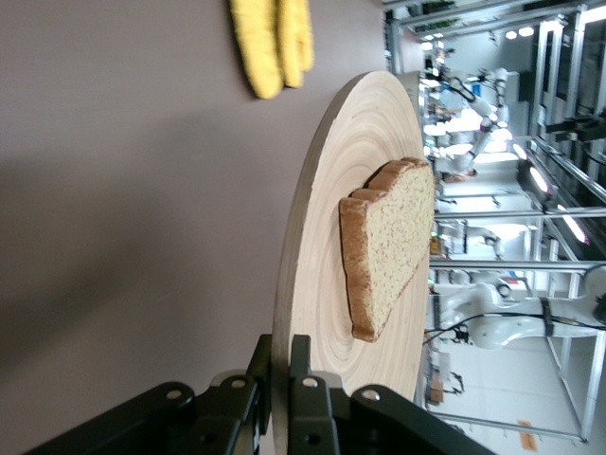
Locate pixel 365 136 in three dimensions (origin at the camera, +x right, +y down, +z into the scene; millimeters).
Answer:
(39, -62, 240)

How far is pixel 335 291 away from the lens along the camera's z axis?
0.245 meters

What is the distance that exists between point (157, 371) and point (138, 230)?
0.402 feet

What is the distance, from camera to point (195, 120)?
0.370 metres

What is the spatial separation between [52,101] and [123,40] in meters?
0.088

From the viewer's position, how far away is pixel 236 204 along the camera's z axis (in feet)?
1.439

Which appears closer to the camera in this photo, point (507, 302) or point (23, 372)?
point (23, 372)

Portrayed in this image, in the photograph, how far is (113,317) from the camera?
0.274 m

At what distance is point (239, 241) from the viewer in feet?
1.457

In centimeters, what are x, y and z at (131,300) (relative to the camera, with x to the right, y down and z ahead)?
(-13.9, 5.4, 29.1)

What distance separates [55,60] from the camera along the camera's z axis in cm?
23.7

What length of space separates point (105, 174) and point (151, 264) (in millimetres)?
83

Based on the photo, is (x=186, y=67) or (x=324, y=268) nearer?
(x=324, y=268)

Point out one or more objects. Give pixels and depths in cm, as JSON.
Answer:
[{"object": "plate", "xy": [350, 153], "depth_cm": 22.6}, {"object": "bread", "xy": [388, 238], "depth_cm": 26.9}]

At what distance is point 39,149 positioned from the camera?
0.226 m

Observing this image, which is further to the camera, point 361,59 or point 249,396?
point 361,59

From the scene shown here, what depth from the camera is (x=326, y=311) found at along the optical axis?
236 millimetres

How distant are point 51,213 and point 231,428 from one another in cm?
21.3
